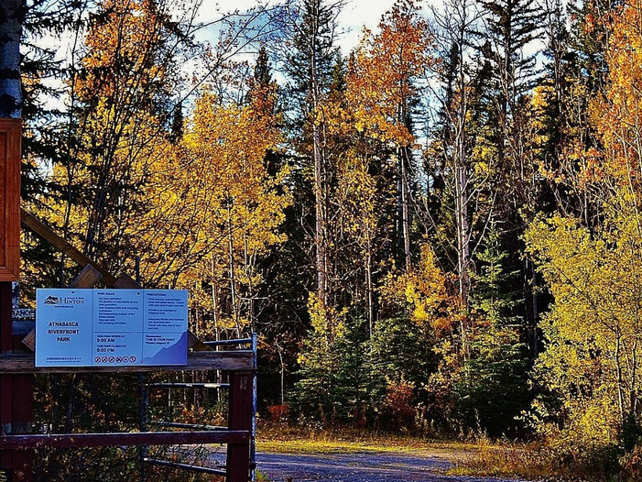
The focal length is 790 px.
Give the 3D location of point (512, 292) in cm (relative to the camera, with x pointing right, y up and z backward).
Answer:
(689, -186, -2808)

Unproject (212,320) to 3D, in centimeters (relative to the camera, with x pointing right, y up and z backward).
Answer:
(-444, -324, -3231)

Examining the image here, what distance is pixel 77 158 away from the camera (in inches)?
419

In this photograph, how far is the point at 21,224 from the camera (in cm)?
925

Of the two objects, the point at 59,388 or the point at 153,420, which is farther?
the point at 153,420

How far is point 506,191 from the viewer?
32.8 meters

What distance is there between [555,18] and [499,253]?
14.4m

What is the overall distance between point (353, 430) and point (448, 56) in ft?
45.4

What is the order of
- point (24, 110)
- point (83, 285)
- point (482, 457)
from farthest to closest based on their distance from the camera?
point (482, 457) → point (24, 110) → point (83, 285)

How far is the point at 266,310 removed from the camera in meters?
38.2

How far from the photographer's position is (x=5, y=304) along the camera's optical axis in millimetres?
8291

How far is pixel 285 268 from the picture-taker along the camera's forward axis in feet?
124

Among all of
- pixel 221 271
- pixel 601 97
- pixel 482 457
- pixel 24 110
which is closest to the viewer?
pixel 24 110

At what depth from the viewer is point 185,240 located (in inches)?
473

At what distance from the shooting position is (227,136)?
28.1 metres

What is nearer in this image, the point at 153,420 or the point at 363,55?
the point at 153,420

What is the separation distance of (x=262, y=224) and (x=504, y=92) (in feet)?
40.9

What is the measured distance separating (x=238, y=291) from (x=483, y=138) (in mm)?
11670

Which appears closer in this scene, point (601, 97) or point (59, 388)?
point (59, 388)

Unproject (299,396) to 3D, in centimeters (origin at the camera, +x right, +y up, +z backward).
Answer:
(-75, -558, -2827)

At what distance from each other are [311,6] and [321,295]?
40.8 feet

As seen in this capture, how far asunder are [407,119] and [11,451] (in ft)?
88.2

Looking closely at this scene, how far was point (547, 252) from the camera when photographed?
62.0 ft
